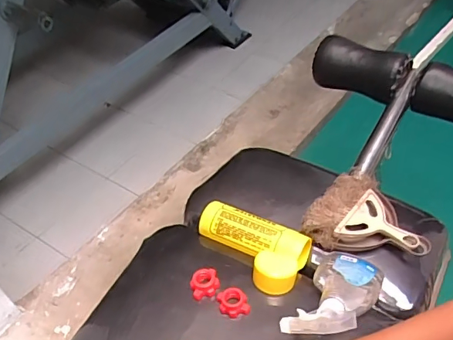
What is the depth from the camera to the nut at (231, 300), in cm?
67.9
